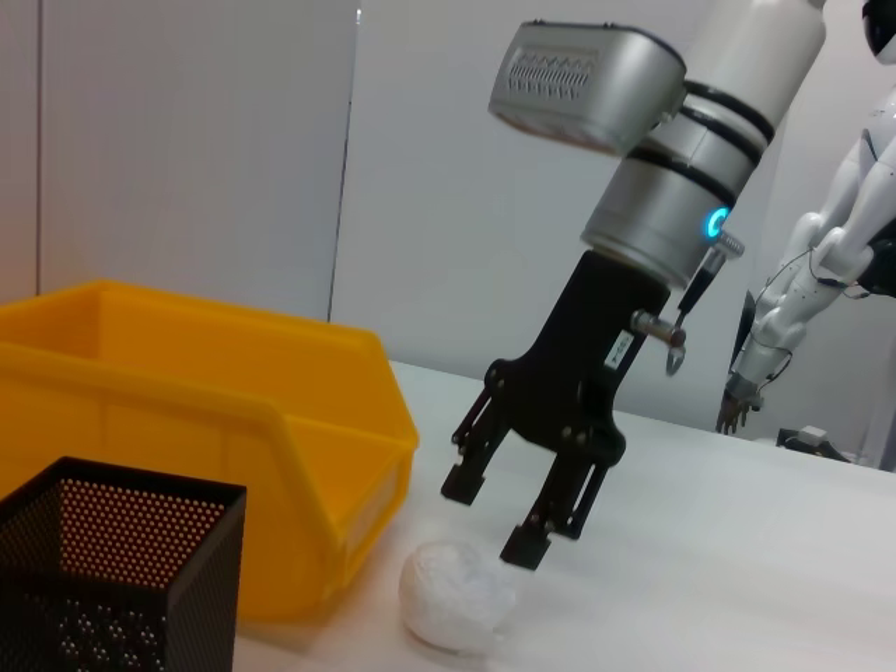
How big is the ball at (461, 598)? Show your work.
Real size ≈ 5.5 cm
Opposite edges: (403, 571), (504, 618)
Size in the image = √((504 - 403)² + (618 - 571)²) = 111 px
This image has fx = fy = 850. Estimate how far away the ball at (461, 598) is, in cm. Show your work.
Distance = focal length · real size / size in the image = 850 · 5.5 / 111 = 42.1 cm
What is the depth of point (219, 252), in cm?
66.9
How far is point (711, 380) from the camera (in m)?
0.827
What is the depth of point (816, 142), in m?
2.327
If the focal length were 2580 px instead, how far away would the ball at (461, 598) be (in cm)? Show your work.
Distance = focal length · real size / size in the image = 2580 · 5.5 / 111 = 127.8 cm
